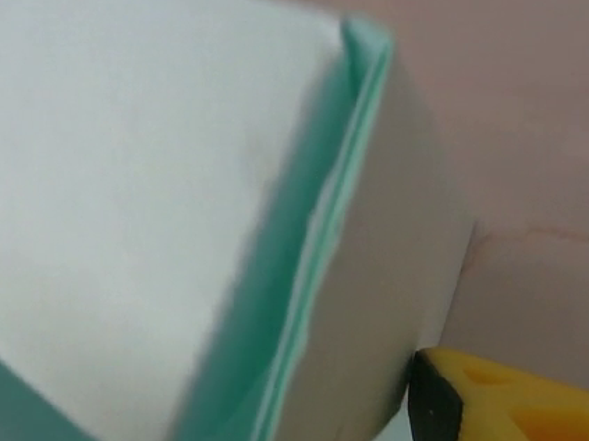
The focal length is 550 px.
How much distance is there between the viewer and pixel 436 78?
0.138m

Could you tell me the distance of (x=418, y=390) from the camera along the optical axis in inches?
3.62

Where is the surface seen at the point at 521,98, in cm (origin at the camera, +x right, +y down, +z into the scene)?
(5.4, -2.9, 13.0)

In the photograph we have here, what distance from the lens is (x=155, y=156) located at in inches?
1.80

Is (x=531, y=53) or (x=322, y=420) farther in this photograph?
(x=531, y=53)

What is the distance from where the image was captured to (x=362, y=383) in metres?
0.078

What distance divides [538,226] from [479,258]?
15 mm

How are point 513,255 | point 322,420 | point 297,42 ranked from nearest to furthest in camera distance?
1. point 297,42
2. point 322,420
3. point 513,255

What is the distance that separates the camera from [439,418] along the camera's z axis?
8.2cm

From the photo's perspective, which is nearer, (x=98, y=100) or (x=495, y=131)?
(x=98, y=100)

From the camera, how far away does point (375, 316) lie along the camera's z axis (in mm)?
71

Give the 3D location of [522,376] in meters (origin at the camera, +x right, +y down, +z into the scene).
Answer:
(0.033, 0.022, 0.081)

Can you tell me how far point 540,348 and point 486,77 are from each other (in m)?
0.064

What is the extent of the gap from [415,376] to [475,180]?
0.185 feet

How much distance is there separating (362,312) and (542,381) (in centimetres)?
3.3

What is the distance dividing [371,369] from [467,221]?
0.169ft

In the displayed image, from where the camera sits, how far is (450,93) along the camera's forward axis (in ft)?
0.446

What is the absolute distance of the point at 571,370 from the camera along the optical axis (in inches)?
4.67

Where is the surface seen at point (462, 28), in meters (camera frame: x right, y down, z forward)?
(0.043, -0.049, 0.137)

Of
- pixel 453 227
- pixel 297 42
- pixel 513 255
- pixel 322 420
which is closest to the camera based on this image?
pixel 297 42

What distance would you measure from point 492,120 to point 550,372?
0.189 feet

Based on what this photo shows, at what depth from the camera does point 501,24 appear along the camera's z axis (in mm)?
134
